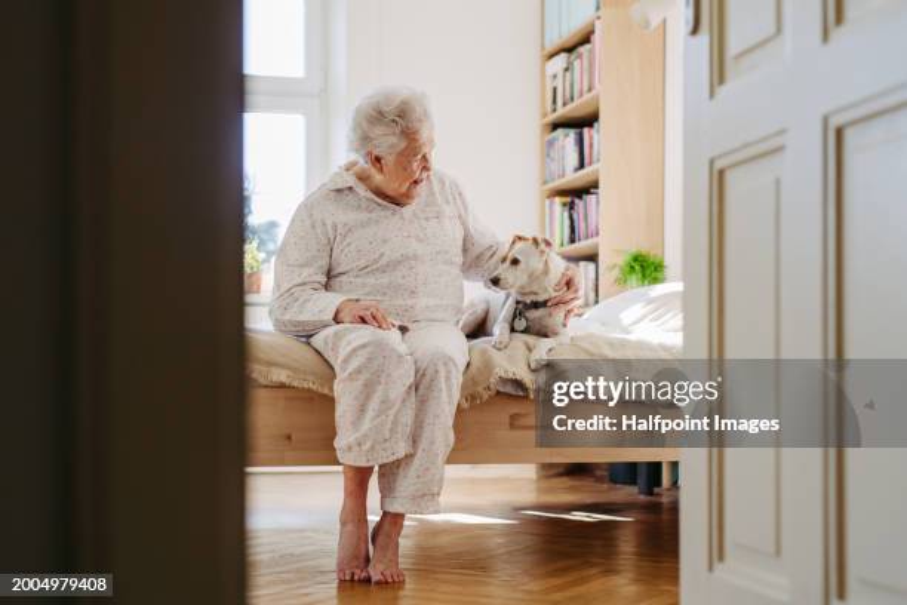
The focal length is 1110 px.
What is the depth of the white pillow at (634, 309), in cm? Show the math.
Edge pixels: (571, 322), (682, 306)
Real span ≈ 36.4 cm
Span in pixels = √((682 - 571)² + (322 - 306)²) = 112 px
Distance from the camera = focal length · real span / span in pixels = 1110 · 36.4 / 112 = 360.8 cm
